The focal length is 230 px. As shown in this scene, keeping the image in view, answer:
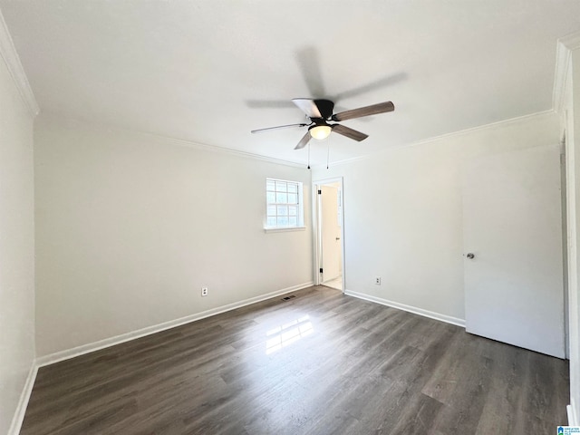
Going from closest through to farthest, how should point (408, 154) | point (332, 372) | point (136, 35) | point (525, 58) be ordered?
1. point (136, 35)
2. point (525, 58)
3. point (332, 372)
4. point (408, 154)

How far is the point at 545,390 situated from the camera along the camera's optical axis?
185 centimetres

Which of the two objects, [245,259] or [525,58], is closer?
[525,58]

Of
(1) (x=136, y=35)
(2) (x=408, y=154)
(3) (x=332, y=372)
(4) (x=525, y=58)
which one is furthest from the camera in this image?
(2) (x=408, y=154)

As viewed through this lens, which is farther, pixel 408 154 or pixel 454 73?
pixel 408 154

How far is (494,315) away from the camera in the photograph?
2.60 metres

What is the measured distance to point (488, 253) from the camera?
264 cm

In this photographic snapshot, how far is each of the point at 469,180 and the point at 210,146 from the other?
3.38 m

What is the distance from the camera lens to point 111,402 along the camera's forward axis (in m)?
1.80

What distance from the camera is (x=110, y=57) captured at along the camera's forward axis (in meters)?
1.52

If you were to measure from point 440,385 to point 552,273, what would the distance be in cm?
162

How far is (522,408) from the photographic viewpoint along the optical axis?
1.69 metres

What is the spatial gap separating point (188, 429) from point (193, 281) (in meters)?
1.88

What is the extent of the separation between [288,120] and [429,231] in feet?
8.00

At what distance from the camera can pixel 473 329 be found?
2.73 meters

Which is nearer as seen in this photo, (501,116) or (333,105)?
(333,105)

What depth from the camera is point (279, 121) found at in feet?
8.36

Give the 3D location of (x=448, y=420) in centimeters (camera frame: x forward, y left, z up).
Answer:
(160, -109, -140)

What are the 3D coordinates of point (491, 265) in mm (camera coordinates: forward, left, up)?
(2625, -2270, -546)

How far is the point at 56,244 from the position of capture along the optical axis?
2346 millimetres

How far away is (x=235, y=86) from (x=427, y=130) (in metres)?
2.38

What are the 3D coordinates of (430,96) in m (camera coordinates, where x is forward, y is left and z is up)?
(2.07, -1.25, 1.08)

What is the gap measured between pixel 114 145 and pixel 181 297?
2.04 meters
